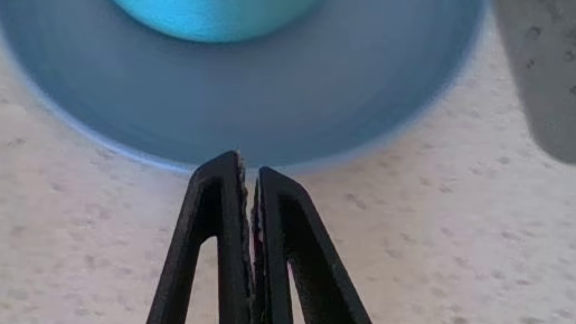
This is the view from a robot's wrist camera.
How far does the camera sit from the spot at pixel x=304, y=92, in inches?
roughly 11.8 in
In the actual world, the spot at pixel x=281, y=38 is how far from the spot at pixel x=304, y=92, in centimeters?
roughly 2.7 cm
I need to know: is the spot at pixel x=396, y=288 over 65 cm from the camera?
no
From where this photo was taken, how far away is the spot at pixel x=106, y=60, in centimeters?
roughly 29.7 cm
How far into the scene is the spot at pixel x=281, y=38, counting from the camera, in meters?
roughly 0.310 m
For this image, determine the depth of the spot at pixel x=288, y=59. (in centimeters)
roughly 30.6 cm
